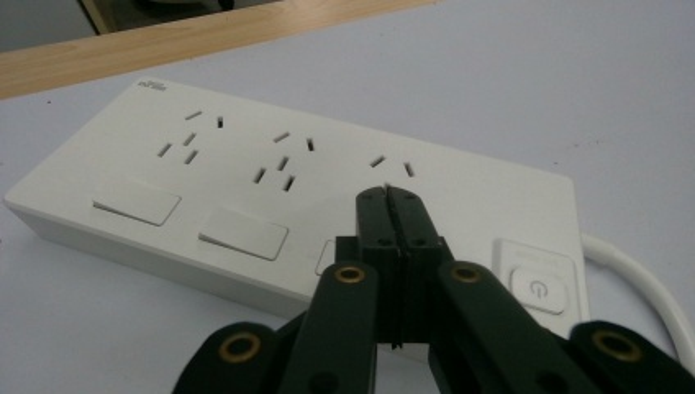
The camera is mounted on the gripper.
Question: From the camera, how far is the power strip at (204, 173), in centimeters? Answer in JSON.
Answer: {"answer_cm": 14.4}

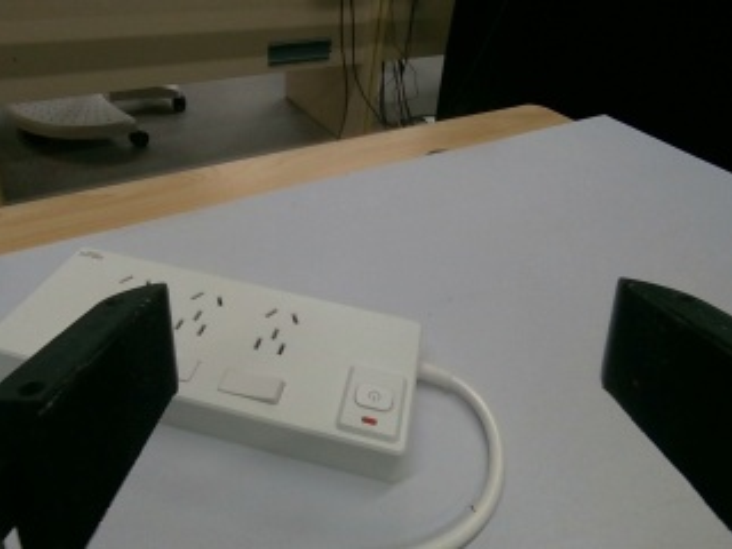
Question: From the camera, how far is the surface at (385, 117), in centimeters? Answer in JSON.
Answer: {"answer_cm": 186.5}

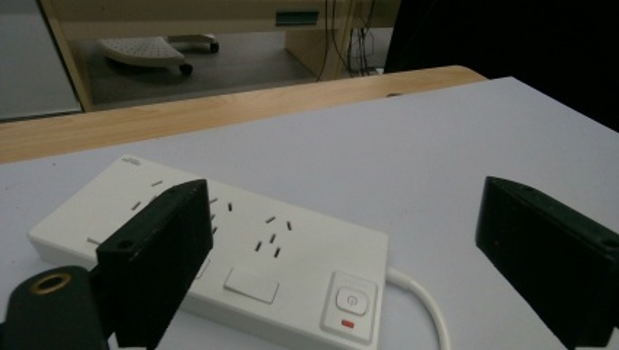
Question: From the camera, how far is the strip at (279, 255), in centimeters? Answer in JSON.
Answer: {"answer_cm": 19.9}

